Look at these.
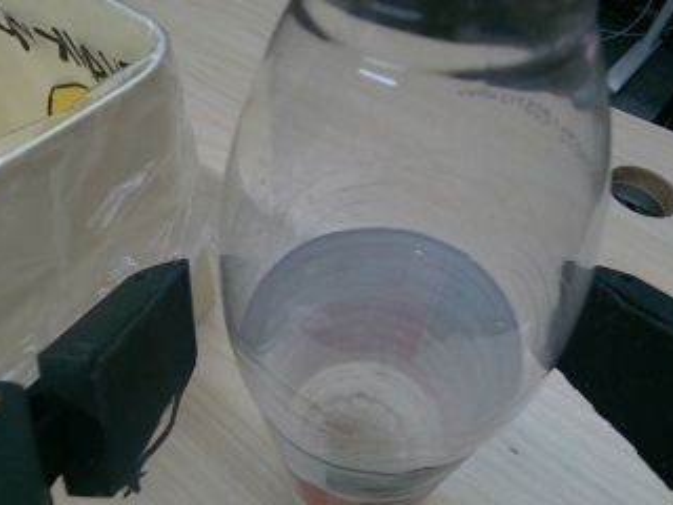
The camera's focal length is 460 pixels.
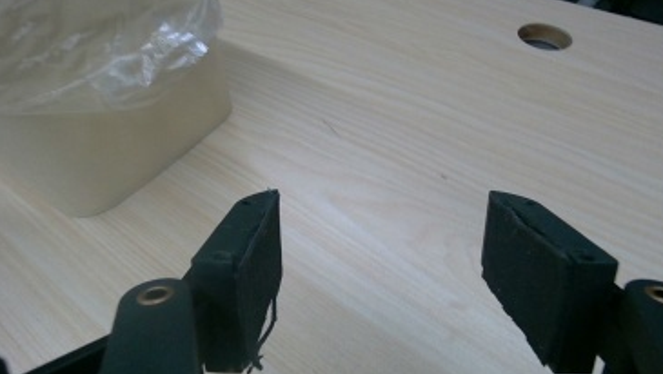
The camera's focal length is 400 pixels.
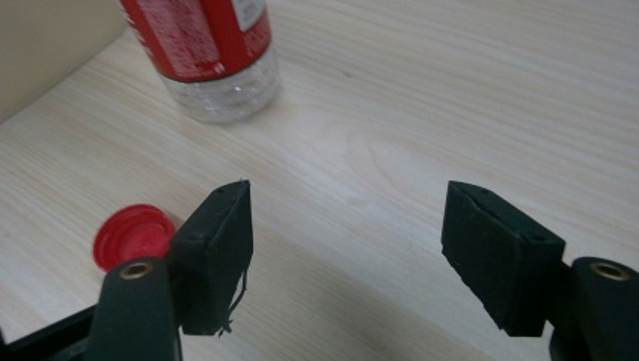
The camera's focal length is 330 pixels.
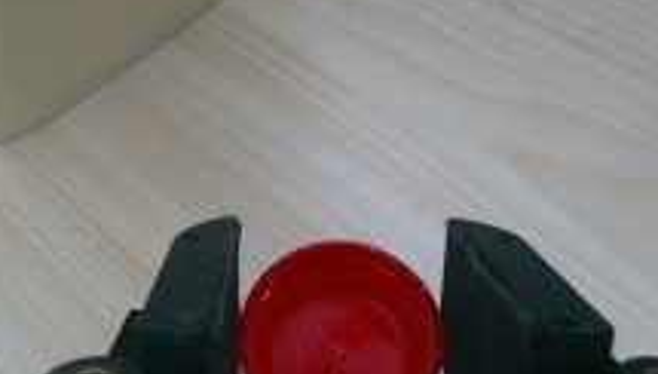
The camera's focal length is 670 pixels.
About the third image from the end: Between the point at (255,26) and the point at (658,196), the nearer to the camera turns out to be the point at (658,196).
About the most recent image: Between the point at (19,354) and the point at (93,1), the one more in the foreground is the point at (19,354).
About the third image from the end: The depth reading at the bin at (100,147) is 22.2 centimeters.
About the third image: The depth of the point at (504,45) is 21.5 centimeters.
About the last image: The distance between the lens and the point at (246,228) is 17.2 centimeters.
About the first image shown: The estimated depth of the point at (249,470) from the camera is 20.0 centimeters.
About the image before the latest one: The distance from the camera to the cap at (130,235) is 14.8 centimeters.
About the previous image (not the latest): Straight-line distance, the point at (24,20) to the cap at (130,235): 13.8 centimeters.
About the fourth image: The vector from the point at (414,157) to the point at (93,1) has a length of 9.7 centimeters.
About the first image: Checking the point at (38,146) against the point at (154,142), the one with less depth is the point at (38,146).
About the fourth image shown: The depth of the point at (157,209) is 17.5 centimeters.
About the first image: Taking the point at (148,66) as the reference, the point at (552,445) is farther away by 8.1 centimeters.
